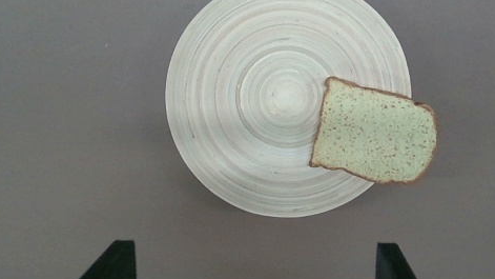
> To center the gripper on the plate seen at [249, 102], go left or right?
left
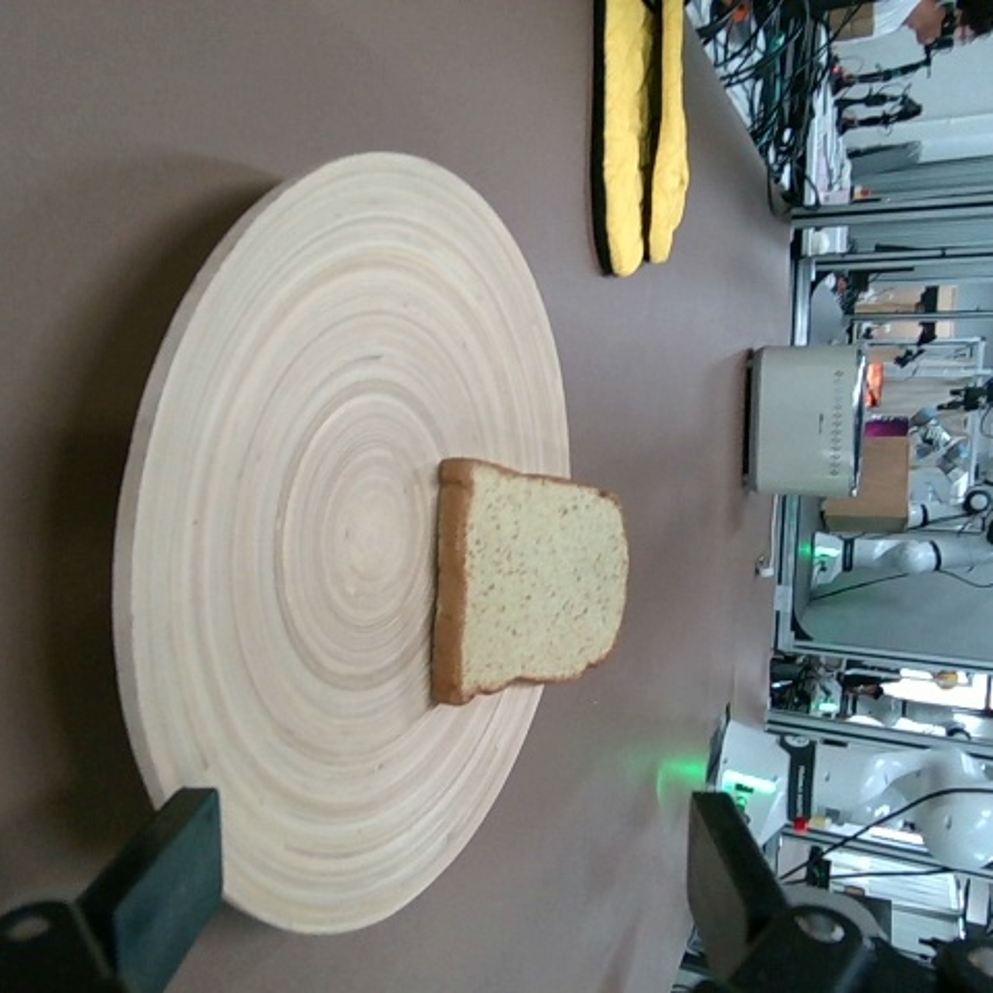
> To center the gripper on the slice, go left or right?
right
